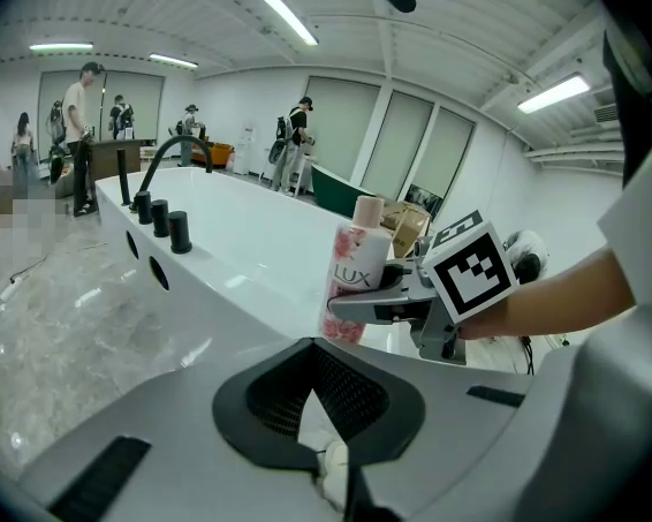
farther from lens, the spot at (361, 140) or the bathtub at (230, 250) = the spot at (361, 140)
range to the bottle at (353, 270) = 0.19 meters
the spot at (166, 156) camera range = 3.57 meters
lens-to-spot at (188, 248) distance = 0.31 meters
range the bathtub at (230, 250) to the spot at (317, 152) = 3.20 meters
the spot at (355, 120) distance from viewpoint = 2.83 meters
